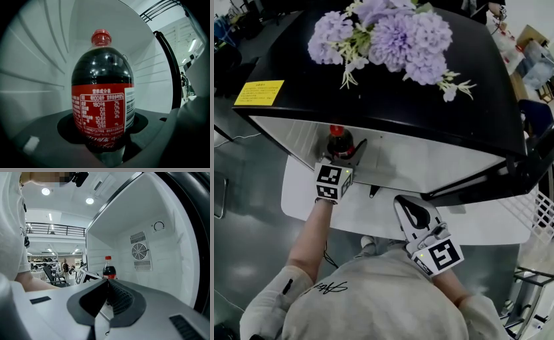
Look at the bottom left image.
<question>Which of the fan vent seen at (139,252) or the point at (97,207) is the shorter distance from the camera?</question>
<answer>the fan vent seen at (139,252)</answer>
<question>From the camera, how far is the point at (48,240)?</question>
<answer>304cm</answer>
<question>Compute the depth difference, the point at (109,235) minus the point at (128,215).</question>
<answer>20cm</answer>
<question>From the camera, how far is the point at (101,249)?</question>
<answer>39cm</answer>
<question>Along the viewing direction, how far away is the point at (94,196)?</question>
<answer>282cm</answer>
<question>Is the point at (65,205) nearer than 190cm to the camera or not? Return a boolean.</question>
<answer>false</answer>
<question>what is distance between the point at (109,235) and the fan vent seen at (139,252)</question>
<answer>22cm</answer>
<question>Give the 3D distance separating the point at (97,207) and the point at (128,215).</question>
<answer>474cm</answer>
